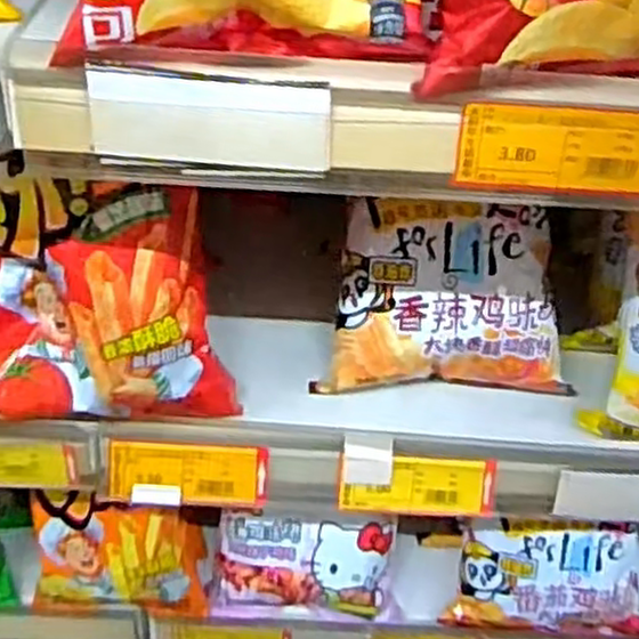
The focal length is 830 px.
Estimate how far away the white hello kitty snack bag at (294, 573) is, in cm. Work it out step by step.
Edge pixels: (214, 564), (390, 569)
Physical size ≈ 14.4 cm
Size in pixels = √((390 - 214)² + (569 - 564)²) = 176 px
Depth = focal length × physical size / size in pixels = 830 × 14.4 / 176 = 67.9 cm
